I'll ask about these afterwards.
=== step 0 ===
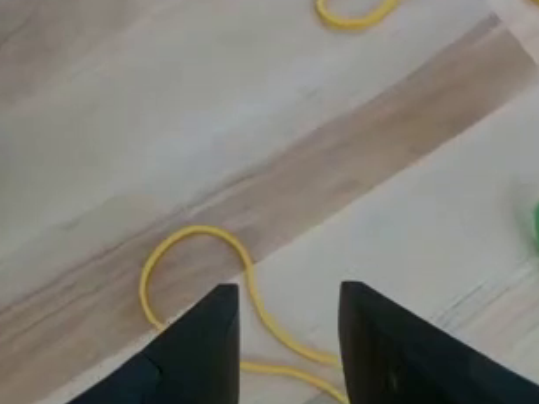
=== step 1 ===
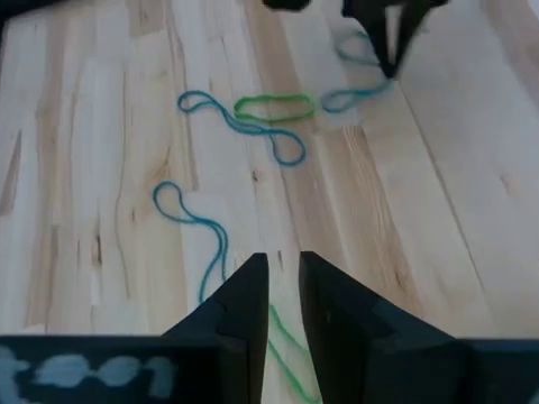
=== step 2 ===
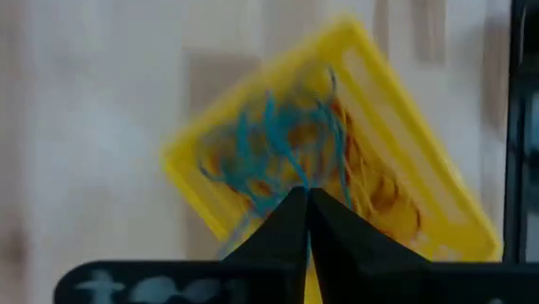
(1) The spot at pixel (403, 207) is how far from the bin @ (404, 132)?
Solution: Roughly 2.5 inches in a straight line.
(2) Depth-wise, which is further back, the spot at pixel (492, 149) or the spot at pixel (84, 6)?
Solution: The spot at pixel (492, 149), I'd say.
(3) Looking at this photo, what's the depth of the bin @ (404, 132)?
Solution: Close to 6.5 inches.
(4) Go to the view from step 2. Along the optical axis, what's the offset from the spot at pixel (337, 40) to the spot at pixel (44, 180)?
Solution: The gap is 1.1 inches.
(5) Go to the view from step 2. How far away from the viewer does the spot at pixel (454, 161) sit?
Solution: Looks like 8.5 inches.
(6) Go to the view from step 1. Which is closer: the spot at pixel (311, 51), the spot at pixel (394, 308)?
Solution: The spot at pixel (394, 308) is in front.
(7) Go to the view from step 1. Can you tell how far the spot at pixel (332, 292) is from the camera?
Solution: The camera is 3.1 inches from the spot at pixel (332, 292).
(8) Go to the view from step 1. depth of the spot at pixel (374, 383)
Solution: Looks like 2.3 inches.
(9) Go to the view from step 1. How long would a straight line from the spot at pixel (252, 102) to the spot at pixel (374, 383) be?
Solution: About 12.8 inches, straight-line.
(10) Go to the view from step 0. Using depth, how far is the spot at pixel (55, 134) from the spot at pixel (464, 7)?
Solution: ~6.1 inches
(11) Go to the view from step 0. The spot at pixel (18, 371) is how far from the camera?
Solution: Estimated at 6.4 inches.
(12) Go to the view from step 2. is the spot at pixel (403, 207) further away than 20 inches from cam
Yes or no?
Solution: no
